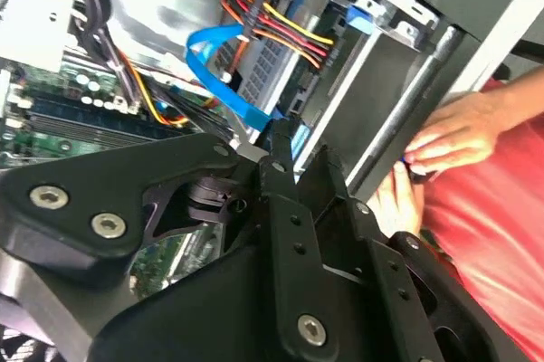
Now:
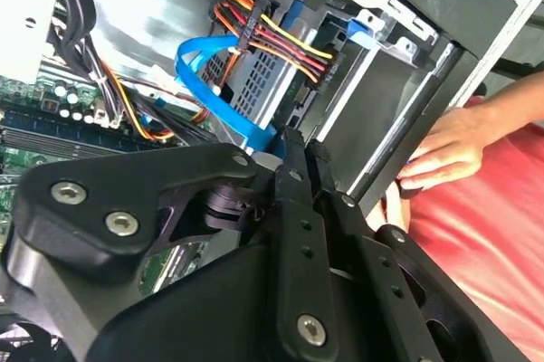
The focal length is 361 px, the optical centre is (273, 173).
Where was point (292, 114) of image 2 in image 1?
[296, 98]
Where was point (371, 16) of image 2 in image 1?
[370, 2]
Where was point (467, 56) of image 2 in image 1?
[469, 39]
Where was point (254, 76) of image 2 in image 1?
[261, 62]
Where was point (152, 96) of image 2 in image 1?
[168, 83]
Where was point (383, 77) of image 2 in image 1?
[390, 61]
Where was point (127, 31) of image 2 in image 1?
[143, 21]
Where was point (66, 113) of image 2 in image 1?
[88, 100]
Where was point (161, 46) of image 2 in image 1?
[175, 35]
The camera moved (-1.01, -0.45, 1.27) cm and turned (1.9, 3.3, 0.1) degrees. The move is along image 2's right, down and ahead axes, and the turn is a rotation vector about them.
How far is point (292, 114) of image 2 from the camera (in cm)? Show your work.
Match in image 1: (296, 98)
Lens distortion: small
Corrected for the turn = (296, 98) rotated by (-1.9, -3.3, -0.1) degrees = (275, 111)
Parallax in x = 275 − 292 = -17 px
Pixels from centre = 275 − 273 = 2 px
Depth = (focal length × move right − pixels from centre × move ahead) / parallax = (361 × (-1.01) − 2 × 1.27) / (-17) = (-364.61 − 2.54) / (-17) = -367.15 / (-17) = 21.6 cm
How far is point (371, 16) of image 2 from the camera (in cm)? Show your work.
Match in image 1: (370, 2)
Lens distortion: small
Corrected for the turn = (370, 2) rotated by (-1.9, -3.3, -0.1) degrees = (346, 18)
Parallax in x = 346 − 371 = -25 px
Pixels from centre = 346 − 273 = 73 px
Depth = (focal length × move right − pixels from centre × move ahead) / parallax = (361 × (-1.01) − 73 × 1.27) / (-25) = (-364.61 − 92.71) / (-25) = -457.32 / (-25) = 18.3 cm
